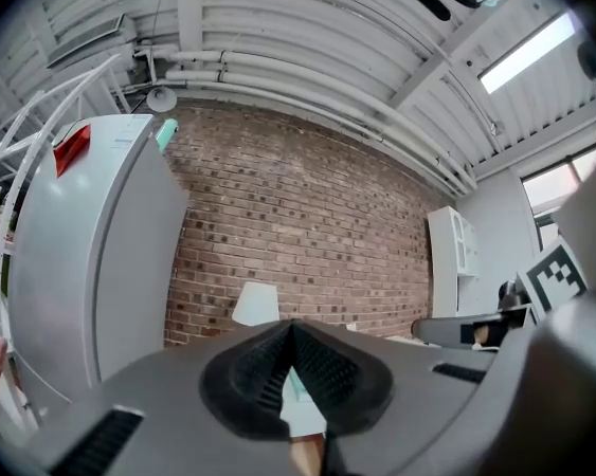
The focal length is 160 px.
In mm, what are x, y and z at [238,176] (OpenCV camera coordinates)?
(-359, -383, 907)

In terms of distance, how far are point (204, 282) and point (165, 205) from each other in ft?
1.397

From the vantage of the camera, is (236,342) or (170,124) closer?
(236,342)

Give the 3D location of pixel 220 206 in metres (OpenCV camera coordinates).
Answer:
(-0.434, -0.179, 0.836)

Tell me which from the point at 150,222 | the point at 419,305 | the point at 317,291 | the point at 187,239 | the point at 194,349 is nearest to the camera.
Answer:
the point at 194,349

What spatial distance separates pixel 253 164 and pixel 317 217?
0.534m

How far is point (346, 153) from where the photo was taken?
1.248 metres

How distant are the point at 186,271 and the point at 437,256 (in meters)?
1.948

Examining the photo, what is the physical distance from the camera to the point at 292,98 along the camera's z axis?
3.218 ft

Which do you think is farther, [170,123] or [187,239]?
[187,239]

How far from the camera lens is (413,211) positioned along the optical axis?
1397mm

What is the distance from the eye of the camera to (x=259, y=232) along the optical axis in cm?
87.8

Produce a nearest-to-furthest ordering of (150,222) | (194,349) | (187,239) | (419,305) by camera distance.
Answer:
(194,349), (150,222), (187,239), (419,305)

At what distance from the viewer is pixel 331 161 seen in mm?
1170

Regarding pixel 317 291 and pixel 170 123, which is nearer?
pixel 170 123

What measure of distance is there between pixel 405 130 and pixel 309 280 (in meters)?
1.586

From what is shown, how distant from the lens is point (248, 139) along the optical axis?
0.985m

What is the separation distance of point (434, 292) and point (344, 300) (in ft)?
3.302

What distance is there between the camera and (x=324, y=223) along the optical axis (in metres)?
1.023

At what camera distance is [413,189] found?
1.488 metres

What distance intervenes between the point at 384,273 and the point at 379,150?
121.0 cm

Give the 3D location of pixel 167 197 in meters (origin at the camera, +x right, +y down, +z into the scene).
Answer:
(-0.503, -0.163, 0.504)

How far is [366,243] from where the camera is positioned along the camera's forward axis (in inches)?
43.40
